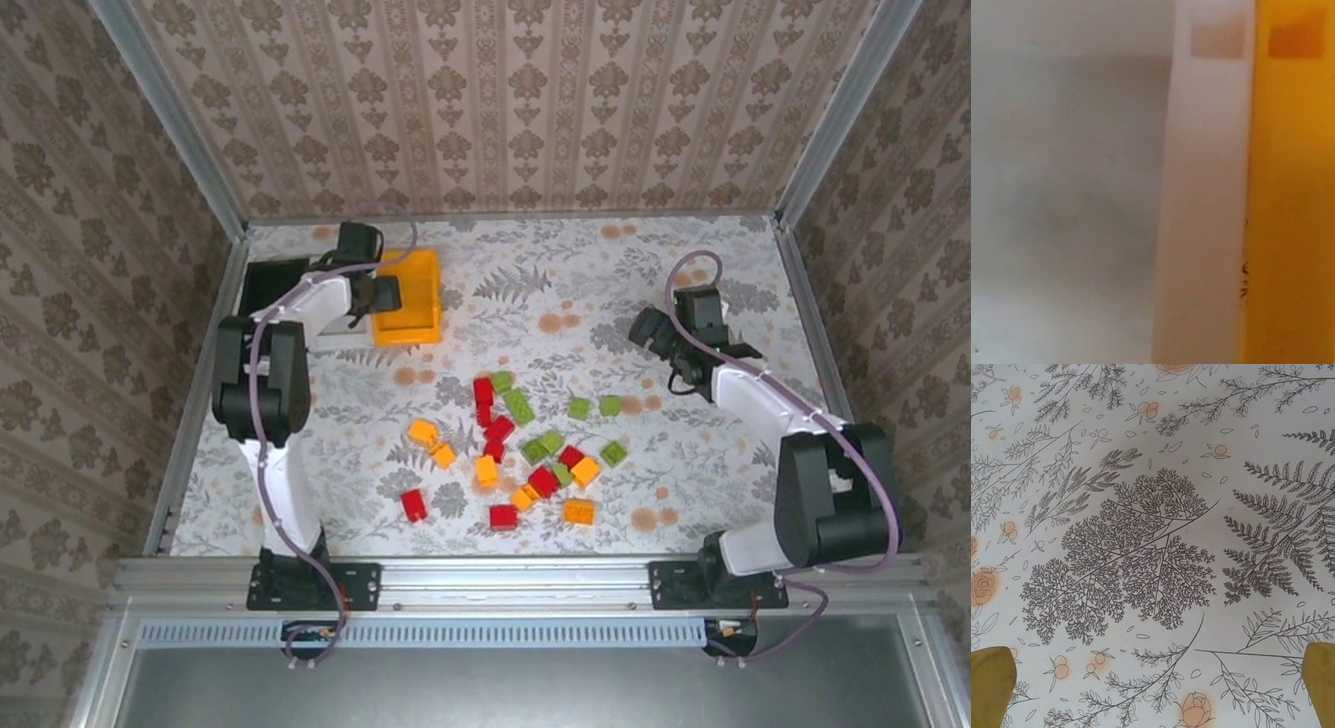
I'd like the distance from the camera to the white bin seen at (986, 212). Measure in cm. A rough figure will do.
15 cm.

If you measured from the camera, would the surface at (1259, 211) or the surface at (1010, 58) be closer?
The surface at (1259, 211).

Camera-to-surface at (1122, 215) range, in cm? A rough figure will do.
14 cm.

